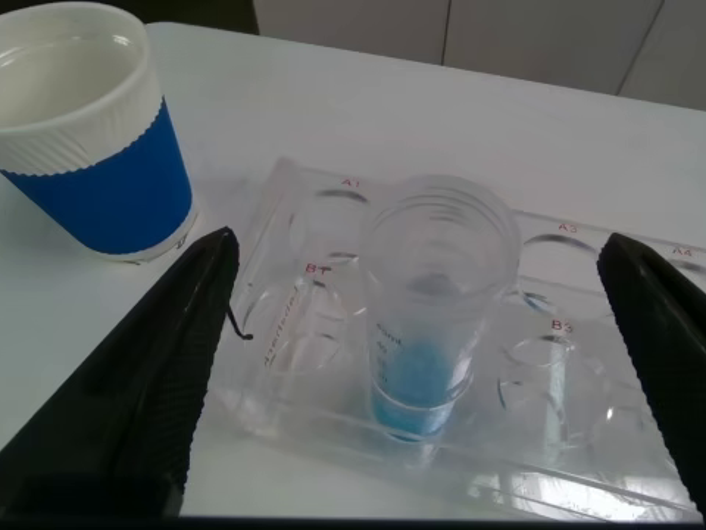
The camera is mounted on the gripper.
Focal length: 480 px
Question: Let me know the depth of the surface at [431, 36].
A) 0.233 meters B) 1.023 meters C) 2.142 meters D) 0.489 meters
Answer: B)

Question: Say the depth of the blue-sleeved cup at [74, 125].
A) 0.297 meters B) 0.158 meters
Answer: B)

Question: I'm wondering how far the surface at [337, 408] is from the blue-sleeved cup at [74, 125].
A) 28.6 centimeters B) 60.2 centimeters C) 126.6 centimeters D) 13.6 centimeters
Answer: D)

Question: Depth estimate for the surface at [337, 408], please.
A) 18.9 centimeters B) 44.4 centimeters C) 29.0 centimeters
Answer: A)

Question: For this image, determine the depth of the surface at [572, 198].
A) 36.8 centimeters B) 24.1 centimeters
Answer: B)

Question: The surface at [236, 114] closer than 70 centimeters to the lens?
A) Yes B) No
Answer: A)

